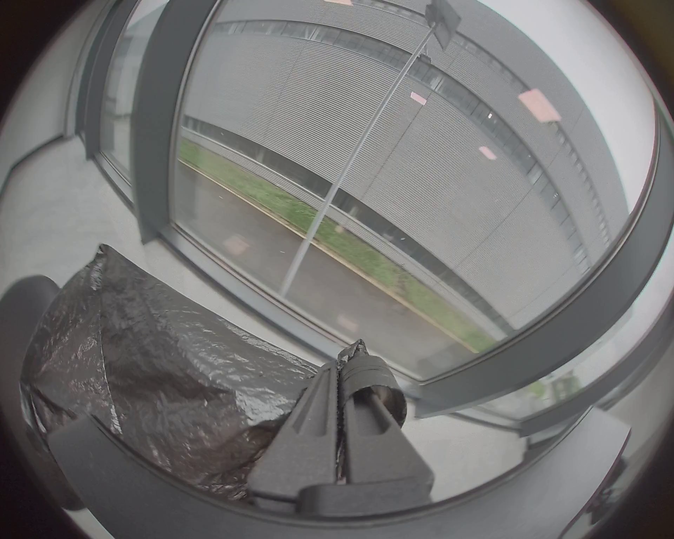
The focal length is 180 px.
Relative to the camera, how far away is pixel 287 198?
43.9 cm

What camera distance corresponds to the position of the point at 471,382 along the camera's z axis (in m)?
0.51

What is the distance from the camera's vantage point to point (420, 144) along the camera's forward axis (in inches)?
13.11

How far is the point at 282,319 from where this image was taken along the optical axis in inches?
25.38

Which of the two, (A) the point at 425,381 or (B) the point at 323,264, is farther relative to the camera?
(A) the point at 425,381

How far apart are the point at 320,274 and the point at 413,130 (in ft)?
1.47

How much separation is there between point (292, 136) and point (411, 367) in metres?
0.91

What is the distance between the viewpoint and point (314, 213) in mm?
445

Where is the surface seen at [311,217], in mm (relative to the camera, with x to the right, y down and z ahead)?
(-66, -137, 453)

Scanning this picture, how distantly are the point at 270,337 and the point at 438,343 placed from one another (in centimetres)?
61.0

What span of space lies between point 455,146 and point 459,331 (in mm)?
544

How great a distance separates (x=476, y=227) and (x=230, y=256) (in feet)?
2.52

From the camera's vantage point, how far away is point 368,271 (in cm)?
49.5

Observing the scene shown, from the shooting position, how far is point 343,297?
0.57 metres

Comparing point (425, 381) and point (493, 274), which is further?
point (425, 381)

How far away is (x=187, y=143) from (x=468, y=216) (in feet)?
2.75

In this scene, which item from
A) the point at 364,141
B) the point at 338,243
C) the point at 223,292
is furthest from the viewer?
the point at 223,292

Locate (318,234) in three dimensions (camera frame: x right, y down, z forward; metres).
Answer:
(-0.049, -0.096, 0.475)

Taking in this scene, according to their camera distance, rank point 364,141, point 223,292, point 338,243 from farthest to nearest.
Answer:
point 223,292 → point 338,243 → point 364,141

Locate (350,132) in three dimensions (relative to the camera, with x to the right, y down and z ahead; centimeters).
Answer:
(3.2, -31.3, 35.0)

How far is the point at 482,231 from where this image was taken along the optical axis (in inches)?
14.06

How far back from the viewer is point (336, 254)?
19.39 inches

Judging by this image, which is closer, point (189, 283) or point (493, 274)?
point (493, 274)
